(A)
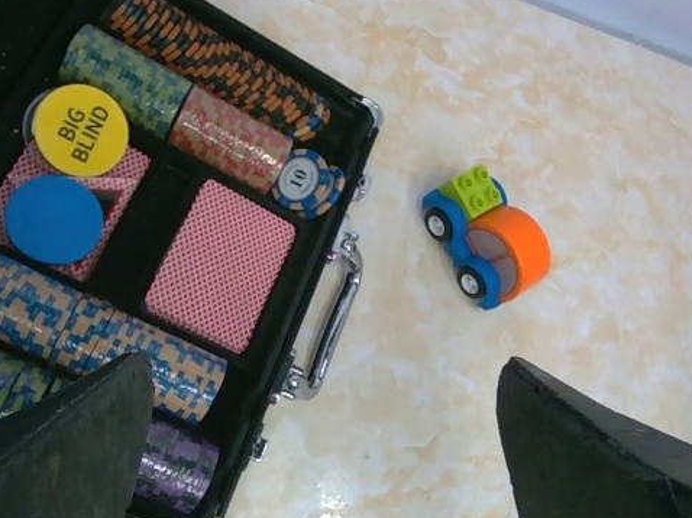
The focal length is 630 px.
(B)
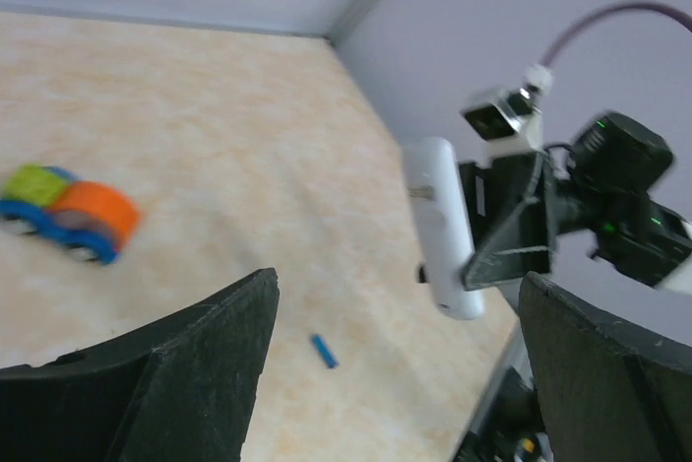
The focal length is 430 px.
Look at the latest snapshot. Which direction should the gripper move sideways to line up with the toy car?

Left

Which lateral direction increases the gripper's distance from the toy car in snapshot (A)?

Left

